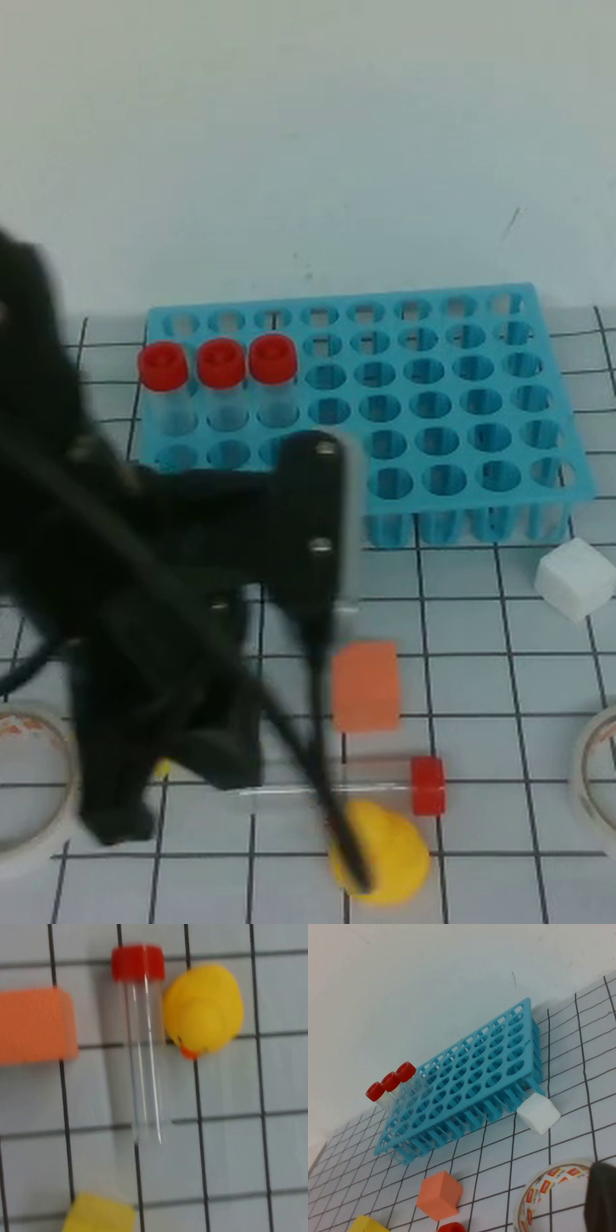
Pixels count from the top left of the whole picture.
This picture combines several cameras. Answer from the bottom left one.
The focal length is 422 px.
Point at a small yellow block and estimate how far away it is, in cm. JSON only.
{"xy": [96, 1214], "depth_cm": 24.9}
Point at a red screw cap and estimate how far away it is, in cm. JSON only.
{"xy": [138, 963], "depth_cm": 24.5}
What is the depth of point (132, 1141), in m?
0.271
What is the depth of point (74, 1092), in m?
0.266
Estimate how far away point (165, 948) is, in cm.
27.3
